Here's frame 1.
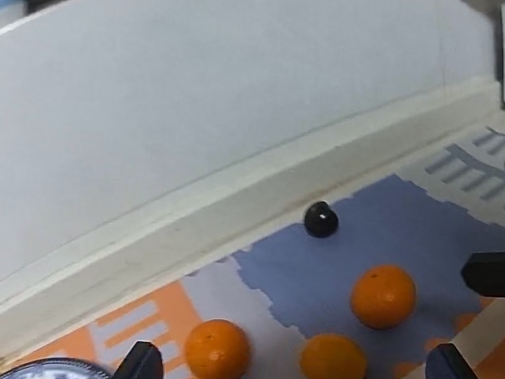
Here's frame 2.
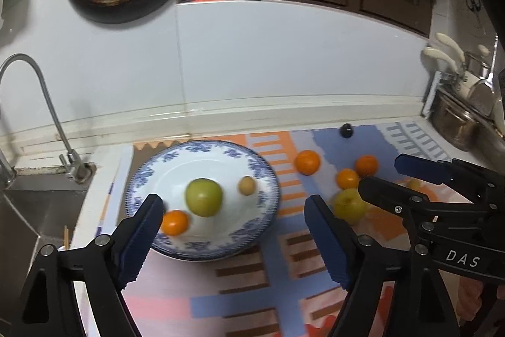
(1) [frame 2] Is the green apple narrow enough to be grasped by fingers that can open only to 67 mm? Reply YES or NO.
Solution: YES
